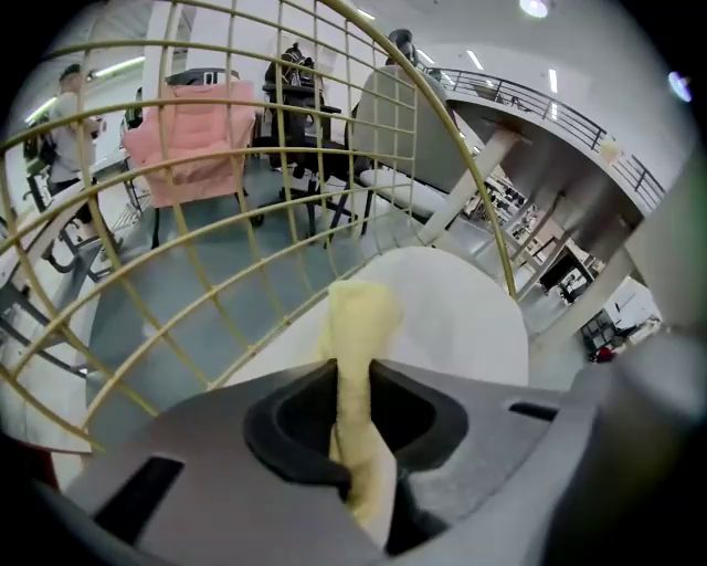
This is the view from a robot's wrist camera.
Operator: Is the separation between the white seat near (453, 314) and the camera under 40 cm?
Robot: Yes
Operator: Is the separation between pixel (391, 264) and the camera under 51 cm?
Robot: Yes
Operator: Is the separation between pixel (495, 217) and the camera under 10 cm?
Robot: No
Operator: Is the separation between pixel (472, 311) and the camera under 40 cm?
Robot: Yes
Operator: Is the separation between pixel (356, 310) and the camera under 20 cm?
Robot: Yes
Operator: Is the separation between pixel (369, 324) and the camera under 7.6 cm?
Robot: No
